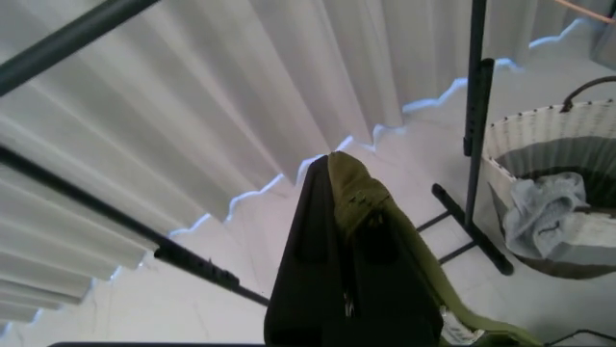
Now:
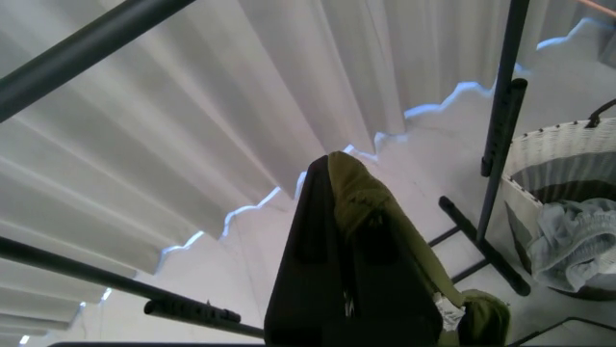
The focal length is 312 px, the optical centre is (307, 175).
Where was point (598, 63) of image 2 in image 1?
[589, 61]
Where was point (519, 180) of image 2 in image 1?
[502, 163]
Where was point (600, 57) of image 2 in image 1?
[591, 55]
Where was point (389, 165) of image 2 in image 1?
[386, 155]
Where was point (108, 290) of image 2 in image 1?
[118, 268]
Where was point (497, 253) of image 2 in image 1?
[483, 234]
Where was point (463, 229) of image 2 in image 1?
[453, 214]
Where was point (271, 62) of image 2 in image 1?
[276, 52]
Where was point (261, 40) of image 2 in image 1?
[266, 32]
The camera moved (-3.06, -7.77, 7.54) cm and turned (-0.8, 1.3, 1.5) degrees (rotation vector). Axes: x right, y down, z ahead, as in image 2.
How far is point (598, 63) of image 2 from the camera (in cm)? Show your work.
Match in image 1: (589, 61)
Lens distortion: small
Without the rotation = (589, 61) rotated by (0.8, -1.3, -1.5) degrees = (575, 51)
Shift in x = 575 − 598 = -23 px
Pixels from centre = 575 − 307 = 268 px
Depth = (focal length × move right − pixels from centre × move ahead) / shift = (312 × (-3.06) − 268 × 7.54) / (-23) = (-954.72 − 2020.72) / (-23) = -2975.44 / (-23) = 129.4 cm
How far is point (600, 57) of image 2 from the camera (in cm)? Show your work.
Match in image 1: (591, 55)
Lens distortion: small
Without the rotation = (591, 55) rotated by (0.8, -1.3, -1.5) degrees = (577, 45)
Shift in x = 577 − 600 = -23 px
Pixels from centre = 577 − 307 = 270 px
Depth = (focal length × move right − pixels from centre × move ahead) / shift = (312 × (-3.06) − 270 × 7.54) / (-23) = (-954.72 − 2035.8) / (-23) = -2990.52 / (-23) = 130.0 cm
